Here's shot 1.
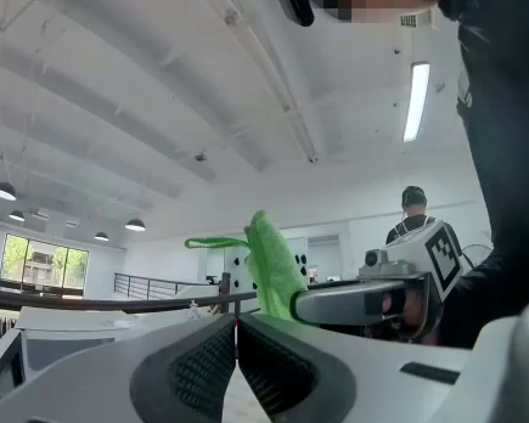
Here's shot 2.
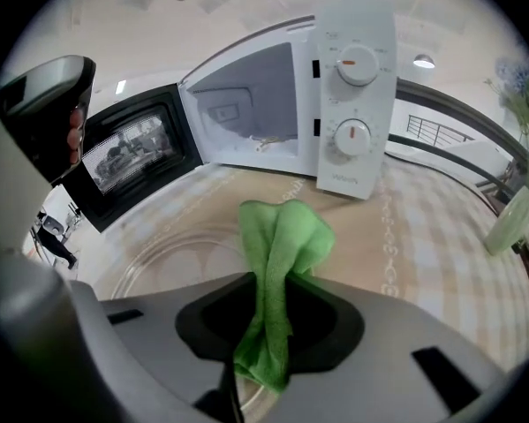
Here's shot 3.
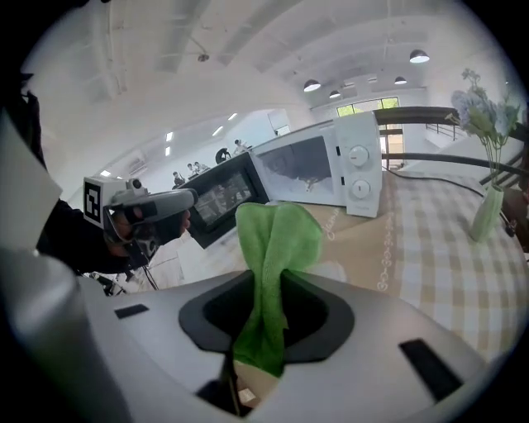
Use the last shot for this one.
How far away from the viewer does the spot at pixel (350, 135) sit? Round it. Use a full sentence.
The spot at pixel (350, 135) is at a depth of 0.2 m.
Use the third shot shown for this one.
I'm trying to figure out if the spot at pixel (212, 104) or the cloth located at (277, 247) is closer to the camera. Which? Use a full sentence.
The nearer to the camera, of the spot at pixel (212, 104) and the cloth located at (277, 247), is the cloth located at (277, 247).
